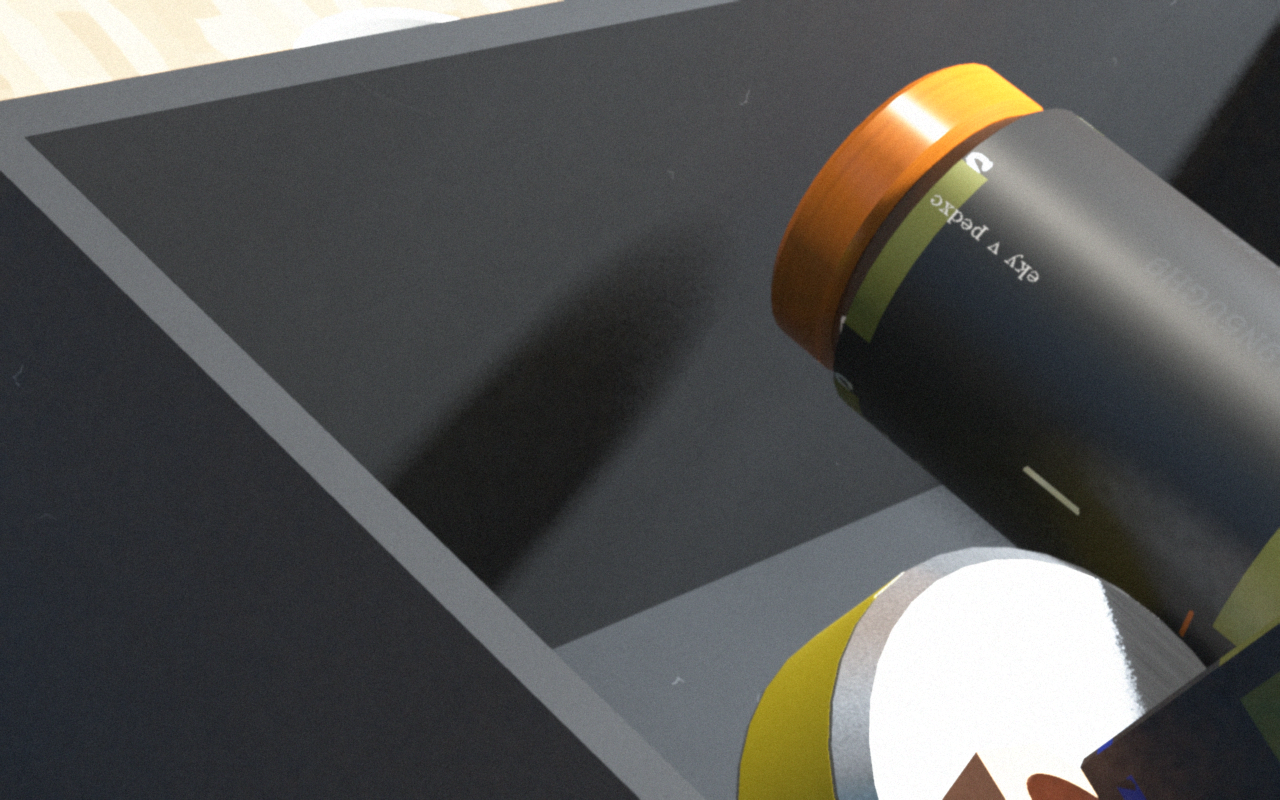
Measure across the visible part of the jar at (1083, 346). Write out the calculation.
Physical size ~ 6.4 cm
Opposite edges: (966, 504), (1192, 202)
Apparent size = sqrt((1192 - 966)**2 + (504 - 202)**2) = 377 px
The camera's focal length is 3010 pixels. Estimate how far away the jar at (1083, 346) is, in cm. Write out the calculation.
Distance = focal length * physical size / apparent size = 3010 * 6.4 / 377 = 51.1 cm
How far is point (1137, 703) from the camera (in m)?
0.468
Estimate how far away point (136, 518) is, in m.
0.375
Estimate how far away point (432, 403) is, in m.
0.512
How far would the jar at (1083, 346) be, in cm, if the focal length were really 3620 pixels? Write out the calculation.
Distance = focal length * physical size / apparent size = 3620 * 6.4 / 377 = 61.5 cm
